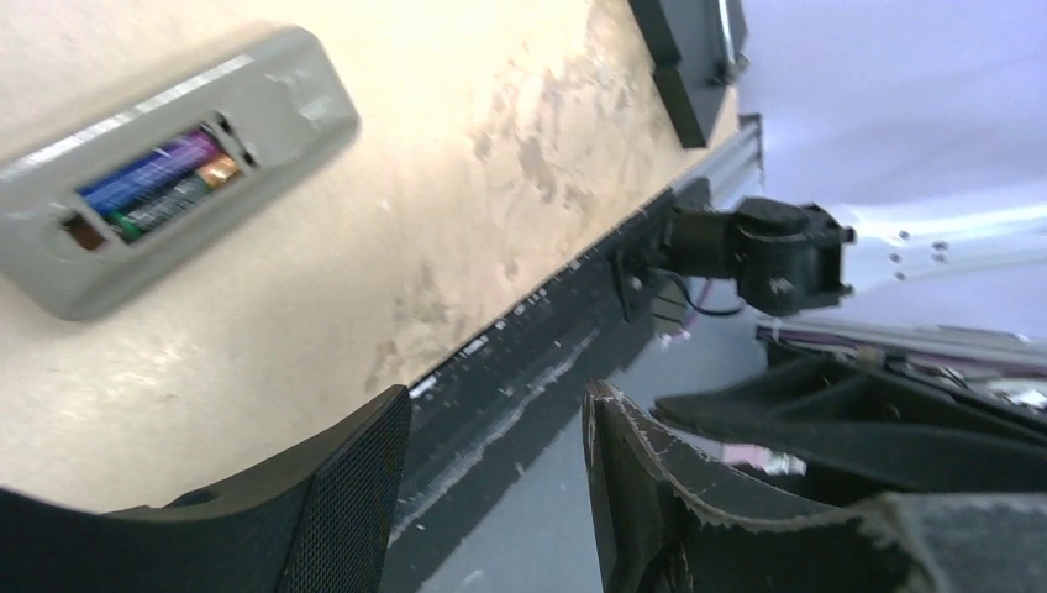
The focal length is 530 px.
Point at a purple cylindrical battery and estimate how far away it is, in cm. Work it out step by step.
Position in the image: (172, 159)
Edges: (88, 203), (212, 140)
Size in pixels = sqrt((212 - 88)**2 + (203 - 140)**2) = 139 px
Real size ~ 4.2 cm
Distance from the camera = focal length * real size / size in pixels = 530 * 4.2 / 139 = 16.0 cm
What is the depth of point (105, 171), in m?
0.161
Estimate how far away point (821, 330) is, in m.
0.766
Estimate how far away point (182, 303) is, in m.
0.200
